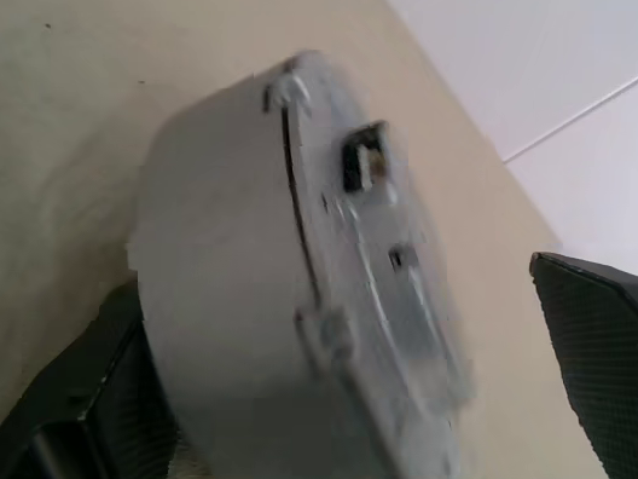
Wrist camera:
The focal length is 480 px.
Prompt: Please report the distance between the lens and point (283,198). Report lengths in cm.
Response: It's about 6.3 centimeters away.

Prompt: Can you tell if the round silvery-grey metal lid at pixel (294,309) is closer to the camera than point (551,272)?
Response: yes

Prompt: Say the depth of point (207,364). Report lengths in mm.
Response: Point (207,364) sits about 63 millimeters away.

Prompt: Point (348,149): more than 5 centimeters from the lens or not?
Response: yes

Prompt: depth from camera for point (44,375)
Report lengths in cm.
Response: 6.5 centimeters from the camera.

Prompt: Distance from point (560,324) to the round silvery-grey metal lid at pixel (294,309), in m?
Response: approx 0.059 meters

